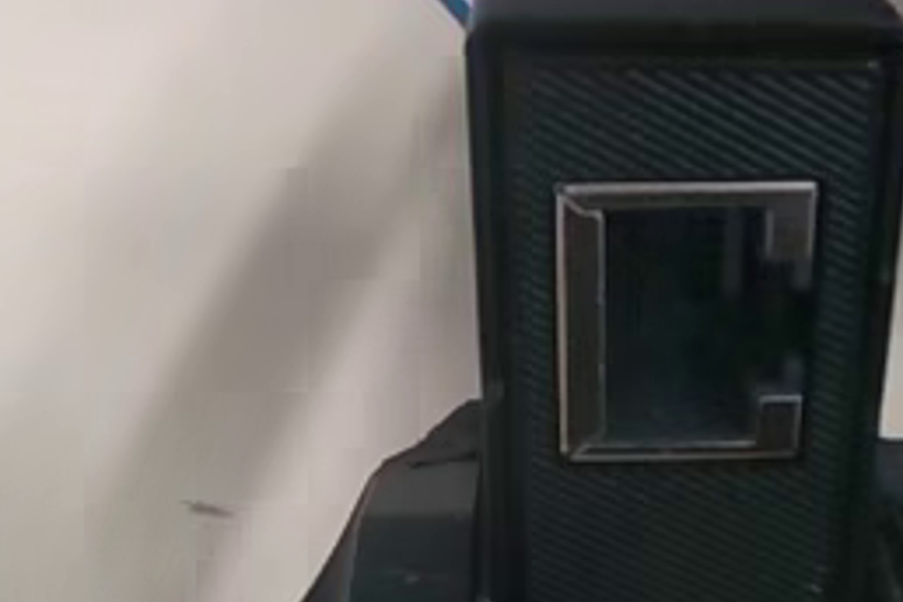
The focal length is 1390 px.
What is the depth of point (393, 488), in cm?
8.3
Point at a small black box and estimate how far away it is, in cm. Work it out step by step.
Pixel: (691, 75)
Opposite edges: (484, 397), (880, 397)
Span in the image = 880 - 484 = 396 px
Real span ≈ 2.1 cm
Depth = focal length × real span / span in the image = 1390 × 2.1 / 396 = 7.4 cm
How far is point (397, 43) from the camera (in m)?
0.366
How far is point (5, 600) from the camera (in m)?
0.196
